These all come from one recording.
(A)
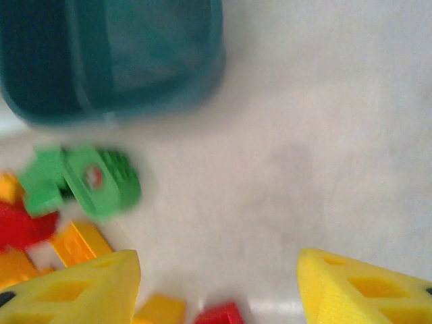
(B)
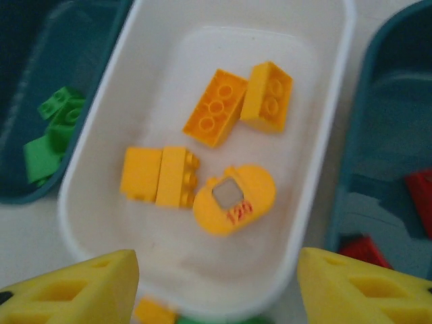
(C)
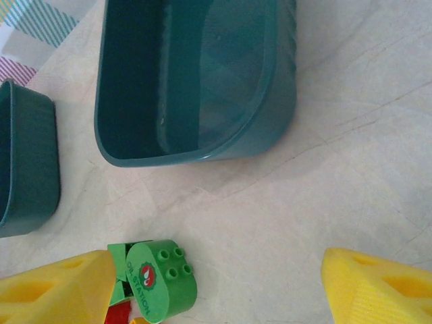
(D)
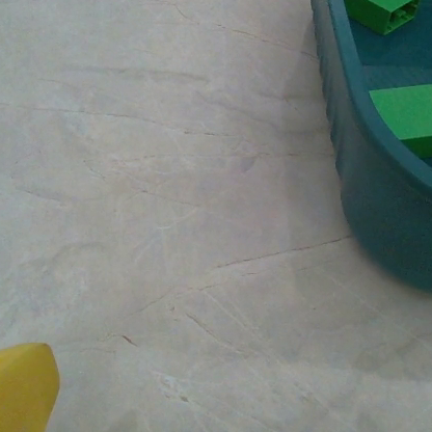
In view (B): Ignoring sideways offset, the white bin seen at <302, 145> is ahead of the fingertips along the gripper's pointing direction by 131 millimeters.
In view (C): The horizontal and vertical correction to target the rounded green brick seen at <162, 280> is 40 millimeters to the left and 94 millimeters down.
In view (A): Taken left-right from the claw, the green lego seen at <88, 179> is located 100 millimeters to the left.
